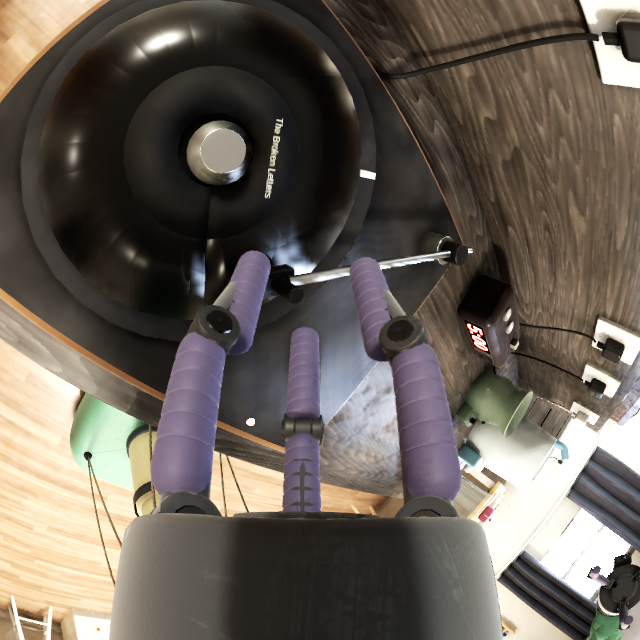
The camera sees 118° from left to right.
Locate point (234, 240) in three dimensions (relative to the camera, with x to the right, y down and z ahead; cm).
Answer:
(-4.3, -4.0, 15.0)

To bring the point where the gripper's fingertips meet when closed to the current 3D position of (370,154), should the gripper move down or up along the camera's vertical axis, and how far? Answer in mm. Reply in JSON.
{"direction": "up", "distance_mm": 99}

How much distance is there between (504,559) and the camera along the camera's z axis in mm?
1494

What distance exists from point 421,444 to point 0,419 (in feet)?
4.314

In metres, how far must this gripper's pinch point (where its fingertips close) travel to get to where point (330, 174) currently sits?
0.086

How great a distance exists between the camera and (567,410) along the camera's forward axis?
0.591 metres

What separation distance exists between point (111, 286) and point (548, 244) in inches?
17.89

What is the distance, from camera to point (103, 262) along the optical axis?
0.387 feet

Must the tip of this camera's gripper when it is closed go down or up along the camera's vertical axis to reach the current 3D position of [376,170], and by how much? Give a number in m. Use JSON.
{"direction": "up", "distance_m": 0.098}

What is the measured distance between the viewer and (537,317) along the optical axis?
47.2cm

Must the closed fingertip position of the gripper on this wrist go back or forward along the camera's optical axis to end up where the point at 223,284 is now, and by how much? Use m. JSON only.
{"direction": "forward", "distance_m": 0.026}

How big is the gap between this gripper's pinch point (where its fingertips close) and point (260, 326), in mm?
58

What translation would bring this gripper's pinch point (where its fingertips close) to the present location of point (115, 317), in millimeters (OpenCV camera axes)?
(-97, 4, 1)

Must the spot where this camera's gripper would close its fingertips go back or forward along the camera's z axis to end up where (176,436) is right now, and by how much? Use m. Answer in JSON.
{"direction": "back", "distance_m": 0.072}

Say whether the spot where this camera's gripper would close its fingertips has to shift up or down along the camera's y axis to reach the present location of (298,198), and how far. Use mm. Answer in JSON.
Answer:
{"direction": "up", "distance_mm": 61}

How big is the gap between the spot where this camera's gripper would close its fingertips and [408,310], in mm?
158

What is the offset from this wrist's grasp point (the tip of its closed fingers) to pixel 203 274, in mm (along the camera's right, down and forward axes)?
(-54, -18, 18)

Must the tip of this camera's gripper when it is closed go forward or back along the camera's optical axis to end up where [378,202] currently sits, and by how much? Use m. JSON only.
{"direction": "forward", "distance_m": 0.075}

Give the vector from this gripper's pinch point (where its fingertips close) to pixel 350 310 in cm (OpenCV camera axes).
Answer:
(2.8, -0.2, 9.8)

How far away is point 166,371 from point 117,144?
127 millimetres
